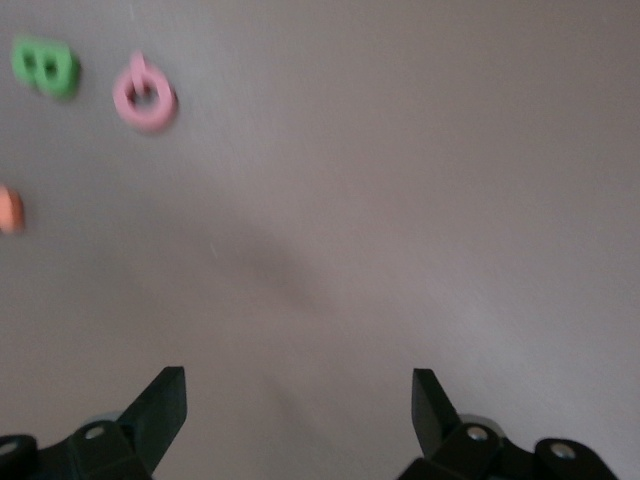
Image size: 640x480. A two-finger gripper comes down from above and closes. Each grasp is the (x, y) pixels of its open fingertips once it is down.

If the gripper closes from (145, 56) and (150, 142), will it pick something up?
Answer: No

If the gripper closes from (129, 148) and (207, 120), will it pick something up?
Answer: No

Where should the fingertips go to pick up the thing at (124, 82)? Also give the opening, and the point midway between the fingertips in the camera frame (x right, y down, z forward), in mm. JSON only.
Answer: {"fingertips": [[118, 137], [176, 64]], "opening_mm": 55, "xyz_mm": [-102, -83, 223]}

